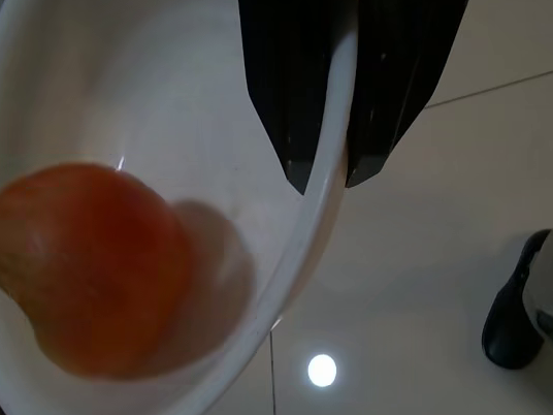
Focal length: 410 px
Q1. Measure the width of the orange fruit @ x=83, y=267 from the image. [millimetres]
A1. 50 mm

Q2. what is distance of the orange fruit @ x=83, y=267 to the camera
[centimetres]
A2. 11.0 cm

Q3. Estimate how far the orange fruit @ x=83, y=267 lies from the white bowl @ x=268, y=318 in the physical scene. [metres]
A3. 0.064 m

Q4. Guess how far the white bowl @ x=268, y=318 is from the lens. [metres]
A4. 0.072 m

